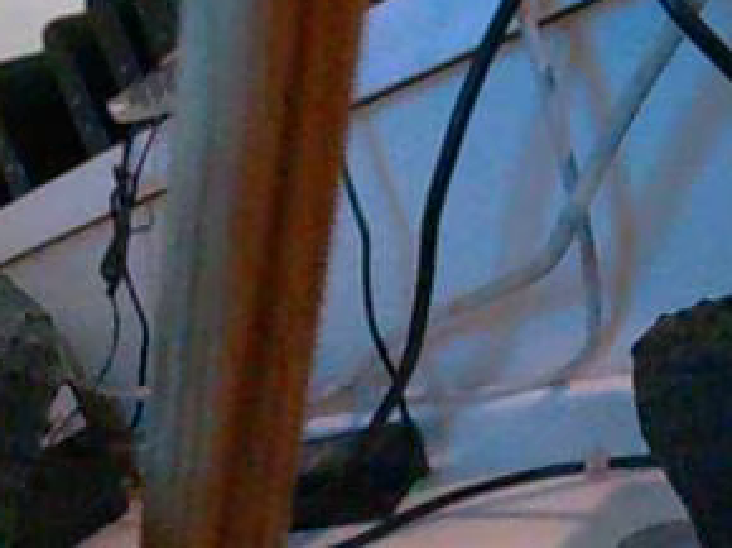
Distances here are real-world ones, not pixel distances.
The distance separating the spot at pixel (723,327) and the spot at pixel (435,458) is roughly 46 centimeters.
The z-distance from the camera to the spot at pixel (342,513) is 53 centimeters.
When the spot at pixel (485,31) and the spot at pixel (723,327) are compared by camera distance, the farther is the spot at pixel (485,31).
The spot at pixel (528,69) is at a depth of 43 centimeters.
